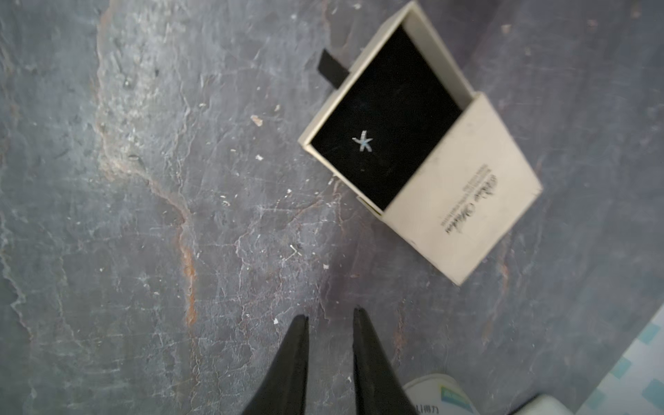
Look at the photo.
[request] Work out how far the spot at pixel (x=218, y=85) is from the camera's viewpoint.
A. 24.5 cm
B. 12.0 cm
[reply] B
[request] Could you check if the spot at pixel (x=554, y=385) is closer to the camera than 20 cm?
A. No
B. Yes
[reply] A
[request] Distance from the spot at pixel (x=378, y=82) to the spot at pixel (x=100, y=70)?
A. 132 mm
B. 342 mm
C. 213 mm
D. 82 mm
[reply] A
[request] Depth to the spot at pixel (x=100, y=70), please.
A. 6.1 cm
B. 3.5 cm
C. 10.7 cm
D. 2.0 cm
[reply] C
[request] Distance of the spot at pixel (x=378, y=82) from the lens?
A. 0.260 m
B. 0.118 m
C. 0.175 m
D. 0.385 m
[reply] B
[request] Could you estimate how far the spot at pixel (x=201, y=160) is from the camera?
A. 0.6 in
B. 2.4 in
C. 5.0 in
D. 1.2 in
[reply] C
